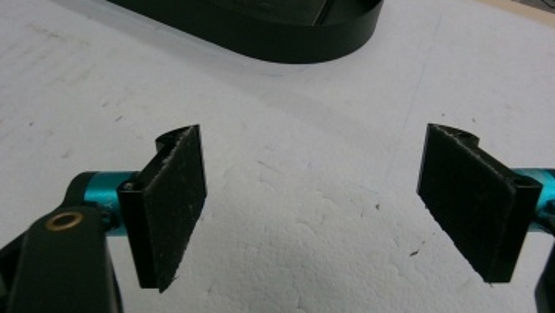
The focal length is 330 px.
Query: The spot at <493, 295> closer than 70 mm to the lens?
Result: No
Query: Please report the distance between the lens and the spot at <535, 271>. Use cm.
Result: Roughly 15 cm
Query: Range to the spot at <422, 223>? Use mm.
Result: Roughly 162 mm
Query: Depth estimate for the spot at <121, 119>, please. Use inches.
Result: Roughly 7 in
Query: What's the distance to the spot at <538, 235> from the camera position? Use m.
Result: Roughly 0.16 m
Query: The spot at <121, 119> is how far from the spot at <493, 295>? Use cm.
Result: Roughly 20 cm
